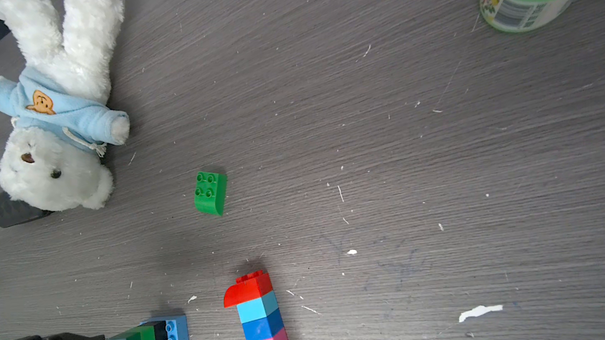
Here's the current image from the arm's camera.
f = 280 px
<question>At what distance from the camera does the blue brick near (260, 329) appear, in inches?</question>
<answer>That's 11.3 in.</answer>
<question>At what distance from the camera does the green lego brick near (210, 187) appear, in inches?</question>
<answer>That's 13.2 in.</answer>
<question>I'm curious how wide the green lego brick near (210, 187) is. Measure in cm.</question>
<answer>My estimate is 3.6 cm.</answer>
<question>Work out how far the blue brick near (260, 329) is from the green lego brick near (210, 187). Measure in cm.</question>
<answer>Straight line: 15.9 cm.</answer>
